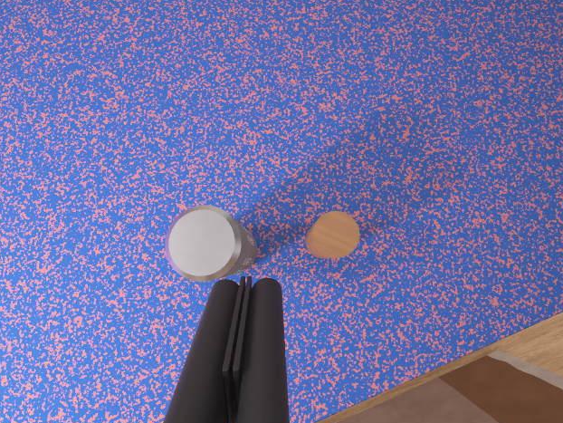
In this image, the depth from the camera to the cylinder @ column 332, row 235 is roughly 25.1 centimetres.
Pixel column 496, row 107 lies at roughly 36.2 centimetres from the camera.
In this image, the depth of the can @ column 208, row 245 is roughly 20.3 centimetres.
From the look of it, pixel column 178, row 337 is 32.1 centimetres from the camera.
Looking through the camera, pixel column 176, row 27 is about 38.2 centimetres away.
